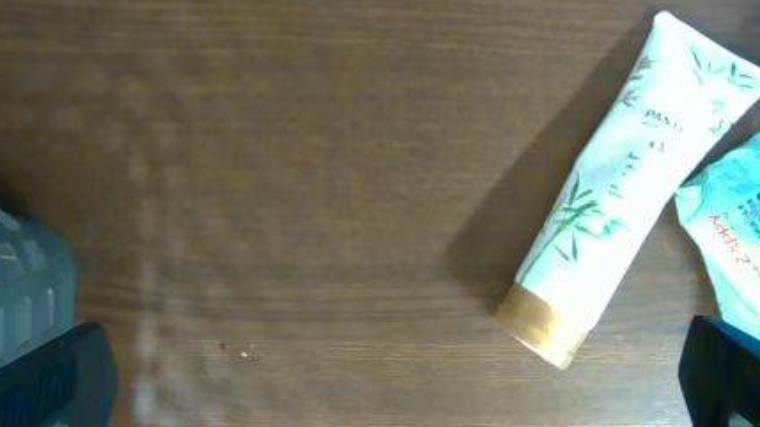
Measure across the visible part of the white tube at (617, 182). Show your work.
True size ≈ 21.0 cm
Endpoints: (509, 330), (718, 44)
Size in the image = √((718 − 509)² + (330 − 44)²) = 354 px
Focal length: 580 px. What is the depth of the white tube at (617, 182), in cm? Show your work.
Distance = focal length × true size / size in the image = 580 × 21.0 / 354 = 34.4 cm
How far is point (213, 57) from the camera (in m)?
0.354
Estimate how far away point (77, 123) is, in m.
0.352
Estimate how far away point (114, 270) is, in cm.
35.0
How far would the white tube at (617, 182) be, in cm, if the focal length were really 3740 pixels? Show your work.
Distance = focal length × true size / size in the image = 3740 × 21.0 / 354 = 221.9 cm
